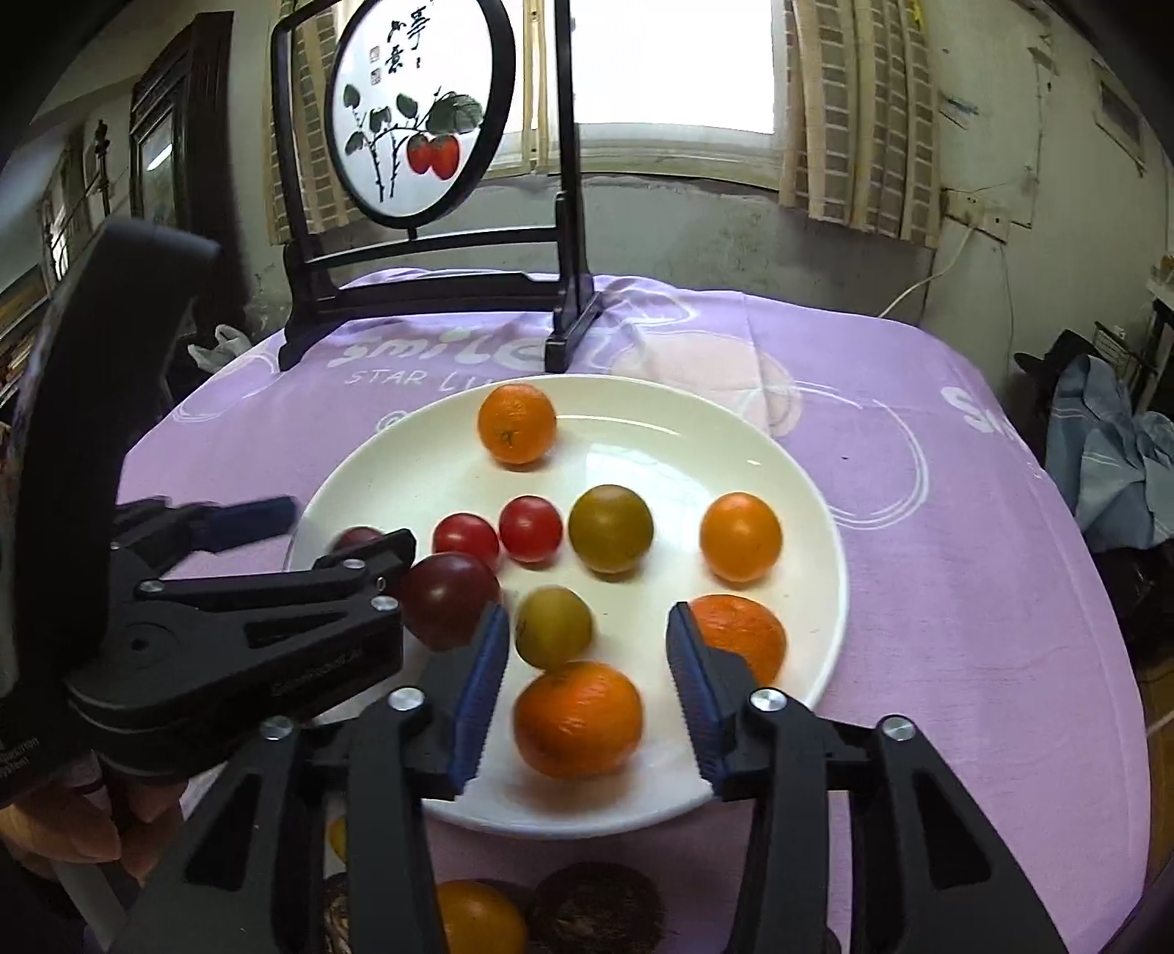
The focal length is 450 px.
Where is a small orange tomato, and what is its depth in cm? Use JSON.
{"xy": [739, 538], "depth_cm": 18.3}
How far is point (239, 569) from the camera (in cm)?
21.2
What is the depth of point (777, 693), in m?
0.077
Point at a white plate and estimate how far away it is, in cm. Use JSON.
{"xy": [800, 514], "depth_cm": 20.1}
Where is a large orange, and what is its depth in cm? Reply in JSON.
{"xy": [578, 720], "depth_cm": 12.3}
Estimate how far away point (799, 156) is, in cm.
58.2
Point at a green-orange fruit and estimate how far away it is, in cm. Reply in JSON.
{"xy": [611, 529], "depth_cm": 18.7}
